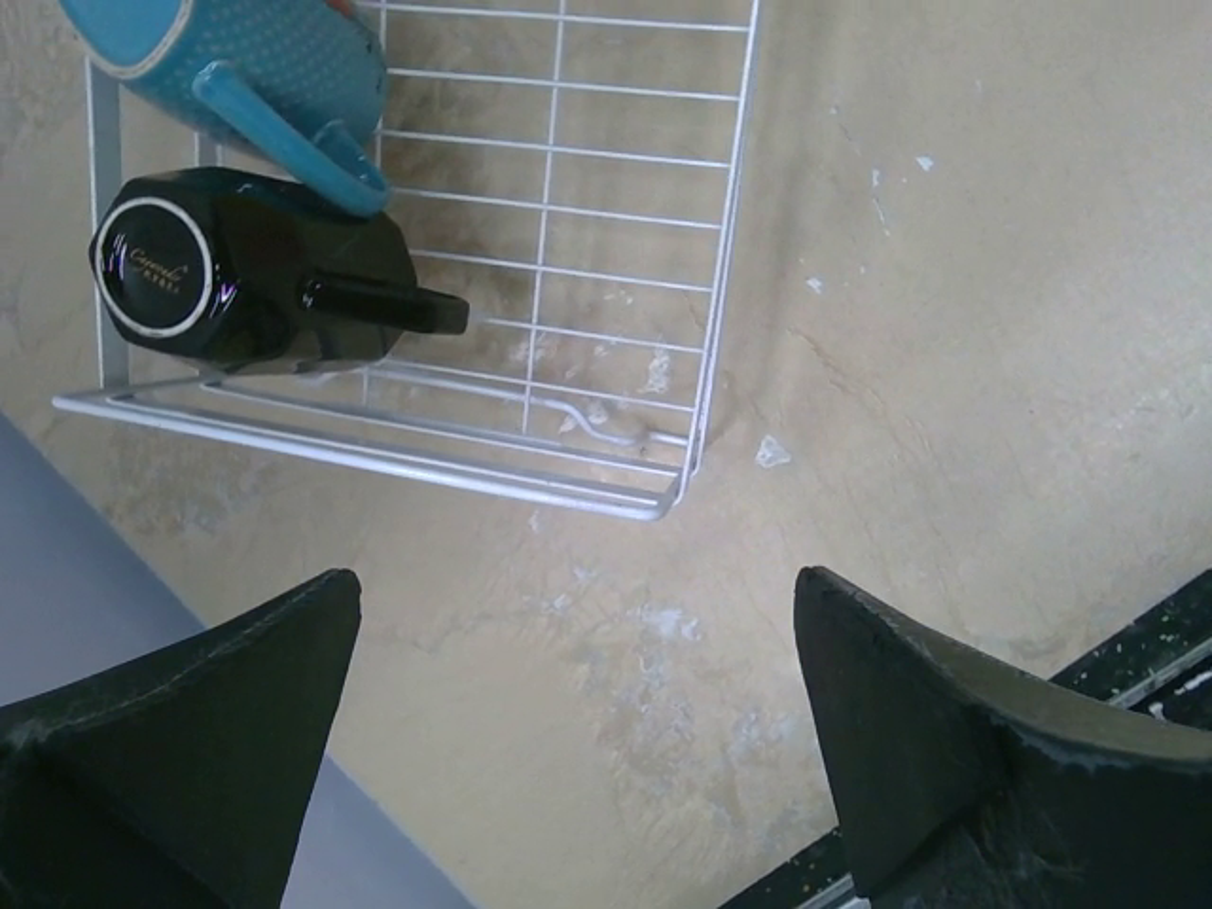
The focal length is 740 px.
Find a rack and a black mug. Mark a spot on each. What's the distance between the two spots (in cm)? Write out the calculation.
Rack: at (561, 137), depth ≈ 36.7 cm
Black mug: at (224, 269), depth ≈ 24.6 cm
Offset across the image ≈ 14.3 cm
Depth offset = 36.7 - 24.6 = 12.1 cm
Straight-line distance = √(offset across the image² + depth offset²) = √(14.3² + 12.1²) = 18.7 cm
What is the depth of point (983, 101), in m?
0.325
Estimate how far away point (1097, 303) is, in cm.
33.2
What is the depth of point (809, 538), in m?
0.380
